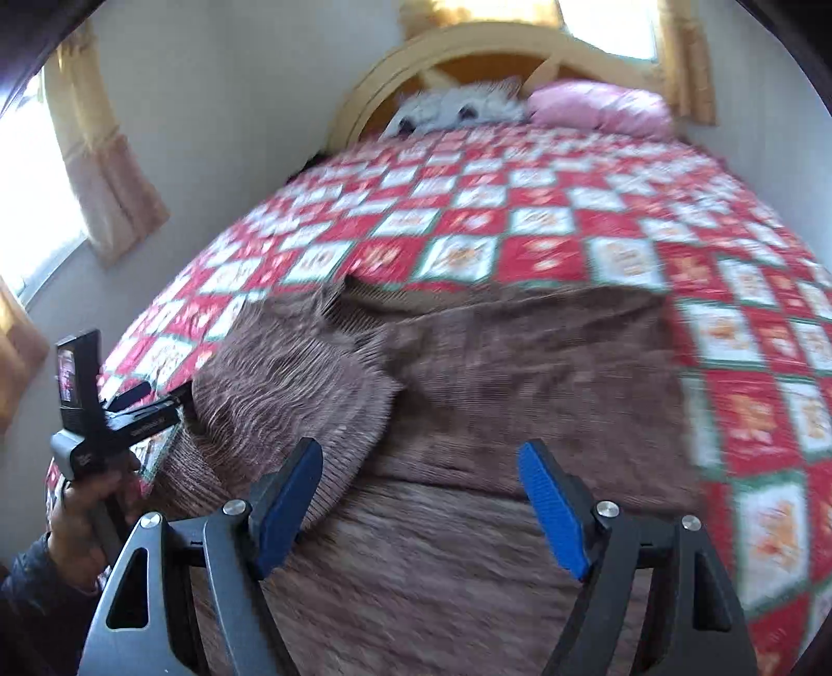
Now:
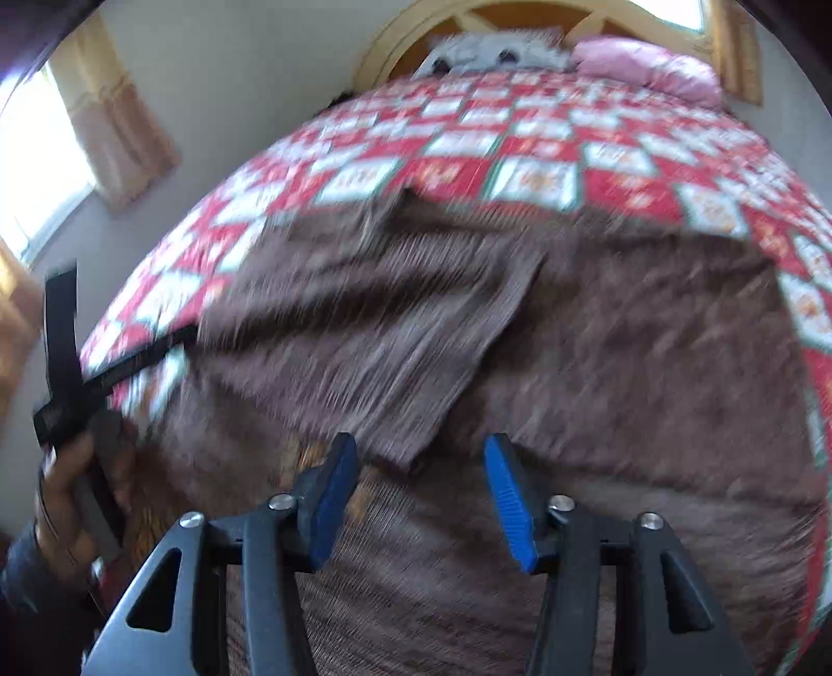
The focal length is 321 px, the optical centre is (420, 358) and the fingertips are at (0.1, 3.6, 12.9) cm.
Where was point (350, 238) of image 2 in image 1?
[307, 319]
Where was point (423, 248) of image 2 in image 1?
[358, 329]
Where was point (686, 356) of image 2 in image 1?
[559, 398]
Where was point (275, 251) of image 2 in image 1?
[251, 327]
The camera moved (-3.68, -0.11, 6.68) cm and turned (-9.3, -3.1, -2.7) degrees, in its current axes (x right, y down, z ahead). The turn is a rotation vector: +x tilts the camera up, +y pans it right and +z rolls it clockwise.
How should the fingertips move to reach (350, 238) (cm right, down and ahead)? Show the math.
In image 1: (307, 319)
Lens distortion: too large to triangulate
Depth: about 21.6 cm
Right of the camera: about -5.0 cm
Down from the camera: about -8.7 cm
From the fingertips = (right, down, depth) - fingertips = (-5.0, -8.7, 21.6) - (0.1, 3.6, 12.9) = (-5.1, -12.3, 8.7) cm
Between the fingers? no
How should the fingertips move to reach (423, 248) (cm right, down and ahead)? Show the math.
In image 1: (358, 329)
Lens distortion: small
Corrected for the turn = (358, 329) rotated by (9.3, 3.1, 2.7) degrees = (377, 273)
Parallax in x = 377 - 423 = -46 px
Pixels from centre = 377 - 420 = -43 px
Depth = (focal length * move right - pixels from centre * move ahead) / parallax = (321 * (-3.68) - (-43) * 6.68) / (-46) = (-1181.28 - (-287.24)) / (-46) = -894.04 / (-46) = 19.4 cm
Right of the camera: about 0.2 cm
Down from the camera: about -6.9 cm
From the fingertips = (right, down, depth) - fingertips = (0.2, -6.9, 19.4) - (0.1, 3.6, 12.9) = (0.1, -10.5, 6.5) cm
Between the fingers? no
